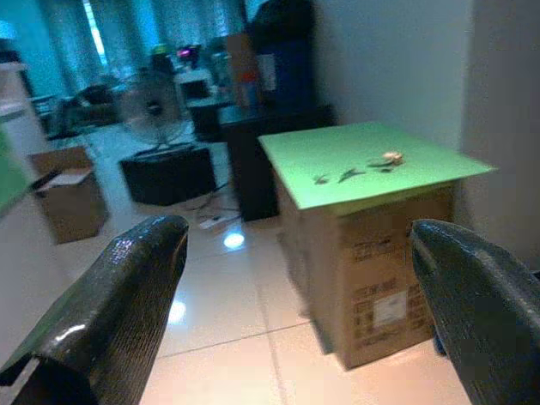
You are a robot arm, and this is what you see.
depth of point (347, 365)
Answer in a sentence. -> Relative to the camera, point (347, 365) sits at a depth of 38.6in.
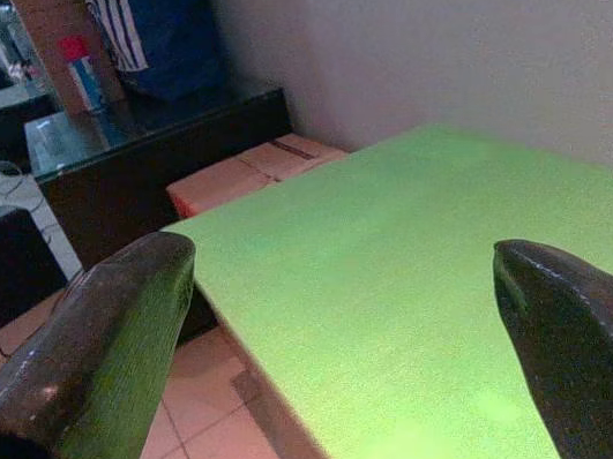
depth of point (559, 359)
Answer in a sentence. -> Relative to the camera, point (559, 359) sits at a depth of 3.1in.
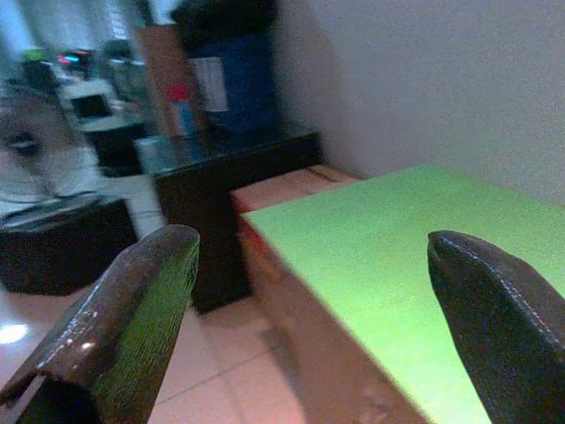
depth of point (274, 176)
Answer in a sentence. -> Relative to the camera, point (274, 176) sits at a depth of 42.0in.
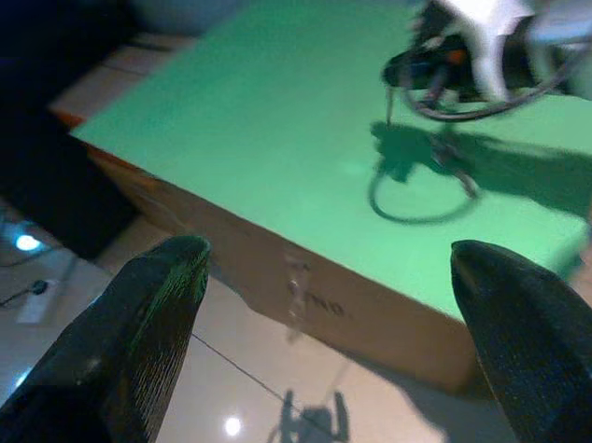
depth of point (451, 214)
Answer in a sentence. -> Relative to the camera, point (451, 214) sits at a depth of 13.2in.
